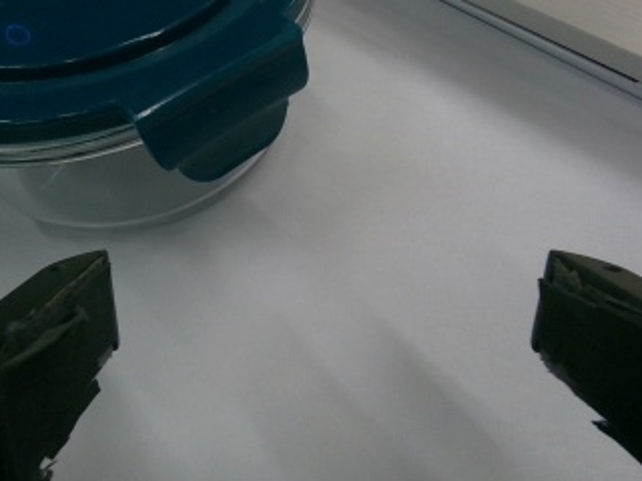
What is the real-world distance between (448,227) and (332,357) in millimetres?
66

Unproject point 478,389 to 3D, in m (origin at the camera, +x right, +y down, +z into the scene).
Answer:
(0.046, 0.044, 0.133)

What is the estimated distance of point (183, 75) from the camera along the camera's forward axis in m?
0.101

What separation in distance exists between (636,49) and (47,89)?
0.744ft

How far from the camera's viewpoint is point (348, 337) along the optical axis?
0.461ft

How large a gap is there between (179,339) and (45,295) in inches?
2.94

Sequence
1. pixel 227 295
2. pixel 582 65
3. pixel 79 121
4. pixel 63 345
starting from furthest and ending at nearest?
pixel 582 65 → pixel 227 295 → pixel 79 121 → pixel 63 345

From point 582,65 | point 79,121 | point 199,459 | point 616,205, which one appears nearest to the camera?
point 79,121

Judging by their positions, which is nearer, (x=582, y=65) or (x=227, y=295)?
(x=227, y=295)

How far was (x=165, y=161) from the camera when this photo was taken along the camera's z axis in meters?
0.101

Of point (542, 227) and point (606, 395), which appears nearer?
point (606, 395)

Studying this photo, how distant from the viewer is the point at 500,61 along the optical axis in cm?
21.7

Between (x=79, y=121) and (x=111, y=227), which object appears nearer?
(x=79, y=121)

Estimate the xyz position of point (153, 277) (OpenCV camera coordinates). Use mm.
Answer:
(-59, 13, 149)

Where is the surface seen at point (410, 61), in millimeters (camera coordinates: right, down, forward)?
(43, -88, 217)

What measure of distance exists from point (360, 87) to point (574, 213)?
105 mm

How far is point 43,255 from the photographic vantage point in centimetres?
15.2

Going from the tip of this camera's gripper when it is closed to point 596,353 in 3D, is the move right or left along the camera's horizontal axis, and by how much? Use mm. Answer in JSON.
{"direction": "right", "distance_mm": 47}

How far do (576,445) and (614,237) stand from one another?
77 millimetres

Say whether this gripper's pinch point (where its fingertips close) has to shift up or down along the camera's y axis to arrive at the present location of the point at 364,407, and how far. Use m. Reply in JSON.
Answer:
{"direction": "down", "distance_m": 0.043}

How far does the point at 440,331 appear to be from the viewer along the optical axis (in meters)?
0.143

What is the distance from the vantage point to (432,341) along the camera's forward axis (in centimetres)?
14.1

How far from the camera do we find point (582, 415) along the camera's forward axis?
0.427 feet

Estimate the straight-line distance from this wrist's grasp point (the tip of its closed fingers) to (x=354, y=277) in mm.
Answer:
42

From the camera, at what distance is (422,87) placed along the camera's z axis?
0.678 feet

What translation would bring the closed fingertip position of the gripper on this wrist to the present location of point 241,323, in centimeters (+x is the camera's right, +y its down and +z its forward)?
(-2.6, 2.1, 2.9)

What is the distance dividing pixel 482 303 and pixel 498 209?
0.041 metres
